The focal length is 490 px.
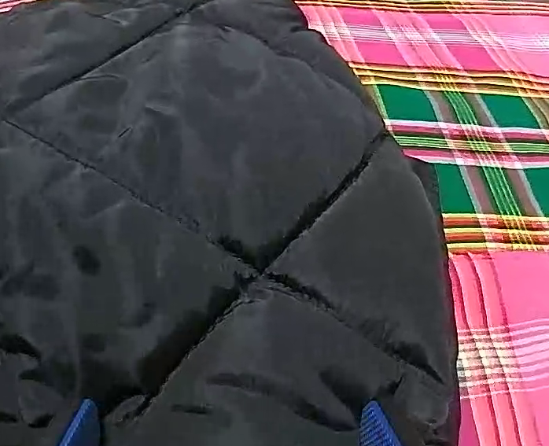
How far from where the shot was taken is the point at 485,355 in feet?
0.62

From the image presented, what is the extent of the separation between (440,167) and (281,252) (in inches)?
6.68

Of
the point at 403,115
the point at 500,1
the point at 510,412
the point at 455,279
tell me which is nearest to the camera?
the point at 510,412

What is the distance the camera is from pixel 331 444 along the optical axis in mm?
103

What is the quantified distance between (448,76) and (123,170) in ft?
0.91

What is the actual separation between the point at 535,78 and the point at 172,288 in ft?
1.12

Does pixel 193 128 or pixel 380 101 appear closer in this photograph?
pixel 193 128

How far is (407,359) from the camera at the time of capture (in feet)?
0.39

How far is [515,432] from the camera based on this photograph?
0.17 meters

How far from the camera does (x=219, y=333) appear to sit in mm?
114

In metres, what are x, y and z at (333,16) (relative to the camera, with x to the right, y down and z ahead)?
(0.053, -0.178, 0.387)

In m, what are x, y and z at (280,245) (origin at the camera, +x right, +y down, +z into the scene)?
(0.002, 0.006, 0.126)

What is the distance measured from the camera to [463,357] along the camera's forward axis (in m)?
0.19

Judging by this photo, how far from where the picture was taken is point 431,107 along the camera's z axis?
11.80 inches

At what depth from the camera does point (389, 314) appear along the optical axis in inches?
4.79

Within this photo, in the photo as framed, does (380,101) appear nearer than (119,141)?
No

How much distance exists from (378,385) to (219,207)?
0.06 meters

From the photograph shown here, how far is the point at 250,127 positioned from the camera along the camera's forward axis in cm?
13.9

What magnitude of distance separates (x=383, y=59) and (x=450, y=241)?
16.8cm

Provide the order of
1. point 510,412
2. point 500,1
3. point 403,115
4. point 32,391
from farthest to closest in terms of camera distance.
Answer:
point 500,1 → point 403,115 → point 510,412 → point 32,391

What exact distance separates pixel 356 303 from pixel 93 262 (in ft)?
0.22

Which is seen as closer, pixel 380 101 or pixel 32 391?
pixel 32 391

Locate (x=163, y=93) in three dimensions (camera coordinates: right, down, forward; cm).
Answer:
(-3.3, -4.0, 13.9)
